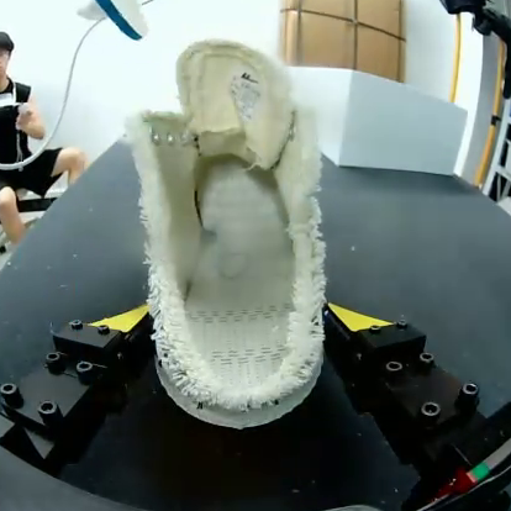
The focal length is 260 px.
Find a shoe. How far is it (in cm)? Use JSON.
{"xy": [235, 235], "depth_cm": 16.5}
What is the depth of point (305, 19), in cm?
106.4
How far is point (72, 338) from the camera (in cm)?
6.5
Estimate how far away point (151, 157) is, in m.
0.119
